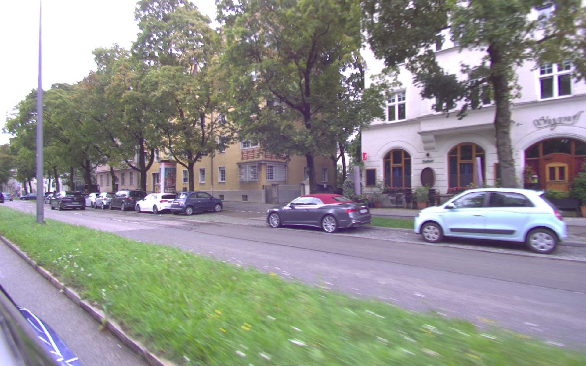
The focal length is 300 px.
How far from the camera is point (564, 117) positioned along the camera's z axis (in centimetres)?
1419

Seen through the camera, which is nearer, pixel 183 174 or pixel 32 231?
pixel 32 231

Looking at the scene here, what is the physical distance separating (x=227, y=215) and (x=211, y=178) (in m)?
14.8

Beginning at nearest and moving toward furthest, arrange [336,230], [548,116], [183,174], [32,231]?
[32,231] → [336,230] → [548,116] → [183,174]

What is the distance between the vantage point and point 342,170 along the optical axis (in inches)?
1154

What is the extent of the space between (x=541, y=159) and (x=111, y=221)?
72.6 feet

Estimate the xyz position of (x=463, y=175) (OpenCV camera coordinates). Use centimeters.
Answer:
(986, -34, 1718)

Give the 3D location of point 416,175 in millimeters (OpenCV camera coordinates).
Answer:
(7864, -392, 18649)

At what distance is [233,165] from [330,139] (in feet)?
60.6

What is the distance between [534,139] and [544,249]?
10424mm

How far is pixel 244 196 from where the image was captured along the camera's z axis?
29171 mm

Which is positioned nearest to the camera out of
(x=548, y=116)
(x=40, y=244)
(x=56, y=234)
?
(x=40, y=244)

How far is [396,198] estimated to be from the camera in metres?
19.4

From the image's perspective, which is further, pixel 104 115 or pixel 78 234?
pixel 104 115

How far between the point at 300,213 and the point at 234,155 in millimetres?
19793

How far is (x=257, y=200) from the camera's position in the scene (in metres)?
28.1

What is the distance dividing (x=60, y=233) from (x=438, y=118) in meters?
17.9

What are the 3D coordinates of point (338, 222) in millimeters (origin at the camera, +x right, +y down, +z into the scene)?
(1759, 1383, 10765)

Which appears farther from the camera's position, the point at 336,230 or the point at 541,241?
the point at 336,230

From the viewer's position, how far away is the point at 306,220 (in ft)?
38.5

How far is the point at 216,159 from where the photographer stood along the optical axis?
32.4 metres

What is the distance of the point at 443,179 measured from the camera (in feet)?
57.9

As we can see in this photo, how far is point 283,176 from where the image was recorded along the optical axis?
29904 millimetres
